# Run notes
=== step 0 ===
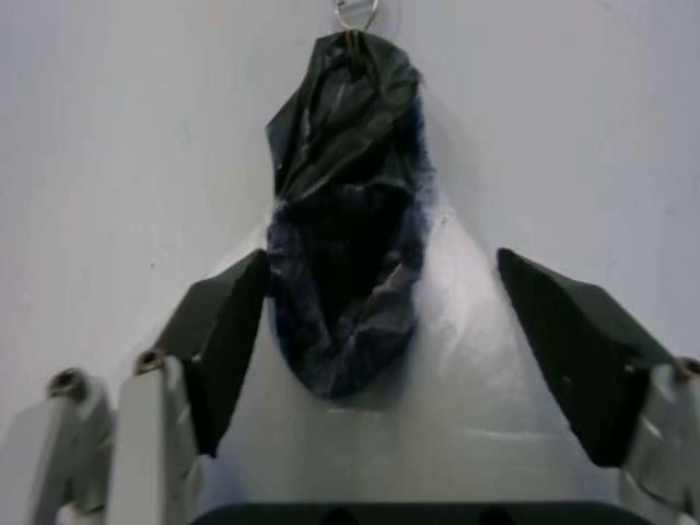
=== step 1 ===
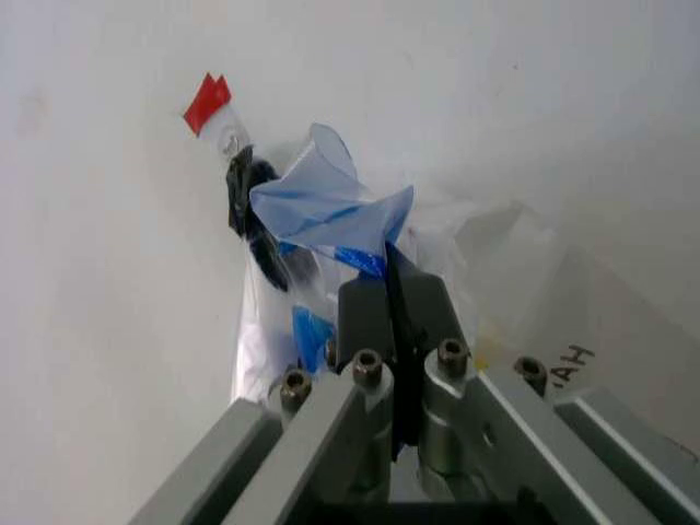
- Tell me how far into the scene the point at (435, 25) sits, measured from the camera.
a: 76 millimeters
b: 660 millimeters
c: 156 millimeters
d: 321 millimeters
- d
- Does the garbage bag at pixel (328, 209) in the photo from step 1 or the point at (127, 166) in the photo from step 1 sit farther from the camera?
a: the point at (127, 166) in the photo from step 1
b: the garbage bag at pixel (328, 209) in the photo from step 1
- a
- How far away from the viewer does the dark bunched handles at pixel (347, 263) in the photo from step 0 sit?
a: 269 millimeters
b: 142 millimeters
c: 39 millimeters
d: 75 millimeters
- b
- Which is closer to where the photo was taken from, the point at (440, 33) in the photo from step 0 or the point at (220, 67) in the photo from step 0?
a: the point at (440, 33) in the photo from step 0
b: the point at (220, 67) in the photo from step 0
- a
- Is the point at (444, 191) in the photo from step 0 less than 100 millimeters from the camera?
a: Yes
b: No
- b
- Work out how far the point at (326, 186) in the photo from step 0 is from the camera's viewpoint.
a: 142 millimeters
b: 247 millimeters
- a
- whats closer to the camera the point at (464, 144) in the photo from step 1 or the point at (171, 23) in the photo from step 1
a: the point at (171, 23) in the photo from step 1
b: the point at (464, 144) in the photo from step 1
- b
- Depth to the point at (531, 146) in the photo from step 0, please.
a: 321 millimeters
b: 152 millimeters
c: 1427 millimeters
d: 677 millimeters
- b
